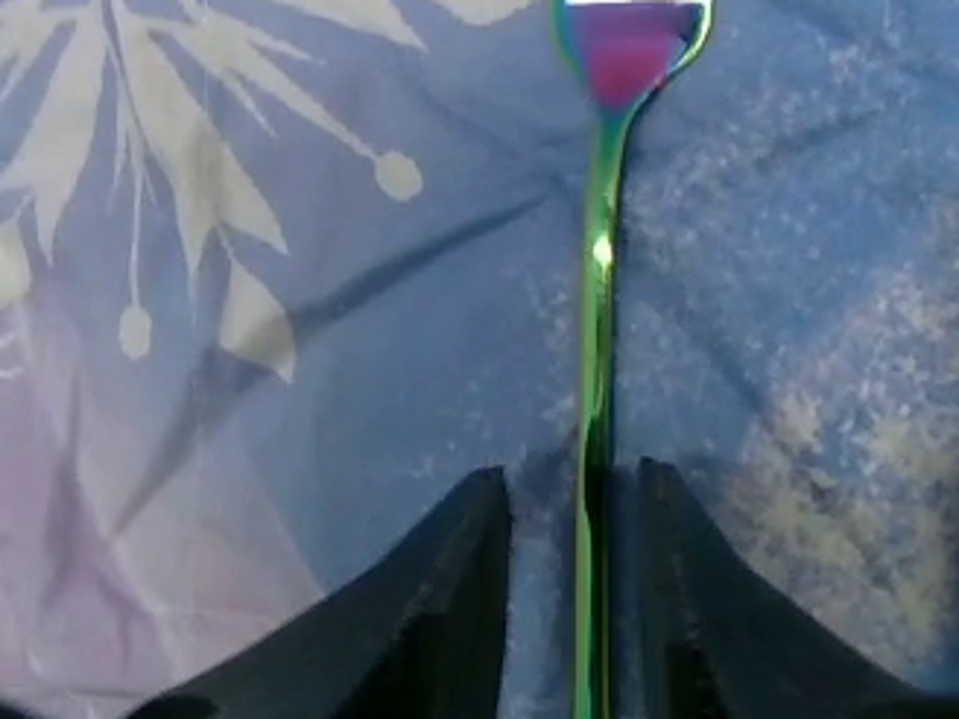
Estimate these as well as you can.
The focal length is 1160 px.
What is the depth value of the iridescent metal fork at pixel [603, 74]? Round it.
15 centimetres

